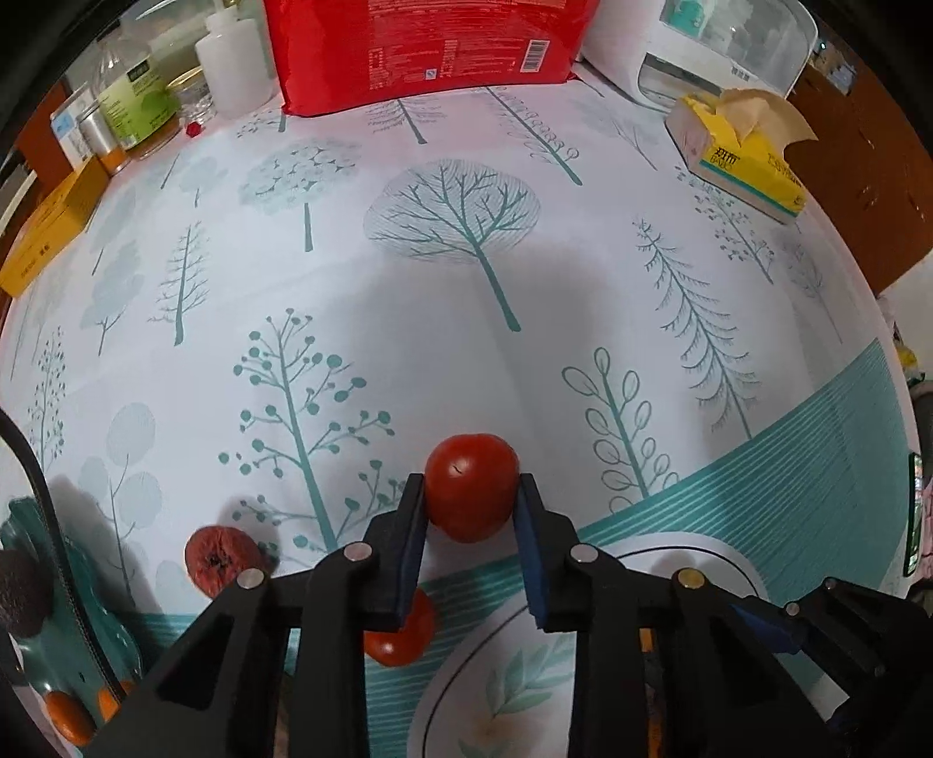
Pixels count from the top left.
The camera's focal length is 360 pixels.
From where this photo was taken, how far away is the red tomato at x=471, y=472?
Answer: Approximately 10.3 centimetres.
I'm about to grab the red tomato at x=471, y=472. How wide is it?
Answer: Approximately 2.8 centimetres.
